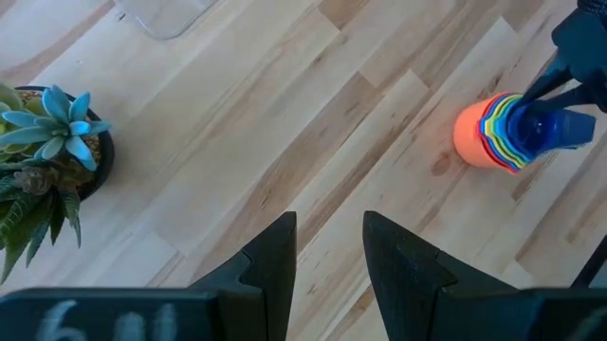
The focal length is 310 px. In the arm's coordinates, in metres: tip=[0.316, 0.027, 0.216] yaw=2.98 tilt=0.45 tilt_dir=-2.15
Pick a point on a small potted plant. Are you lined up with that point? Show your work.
Small potted plant: pixel (47, 142)
Where the gripper would land: (275, 202)
Error right in the image ~ -0.169 m
Error up in the image ~ 0.045 m
Image right, in the arm's axes = (cos(yaw), sin(yaw)) = (cos(2.98), sin(2.98)) = (-0.987, 0.161)
Image up, in the arm's axes = (-sin(yaw), cos(yaw)) = (-0.161, -0.987)
Move = error right * image right + error up * image up = -0.169 * (-0.987, 0.161) + 0.045 * (-0.161, -0.987) = (0.160, -0.072) m
Target = tip + move = (0.316, 0.027) + (0.160, -0.072) = (0.476, -0.045) m
Length of the move = sqrt(0.160**2 + (-0.072)**2) = 0.175 m
Lined up (within 0.02 m)? 0.175 >= 0.02, so no
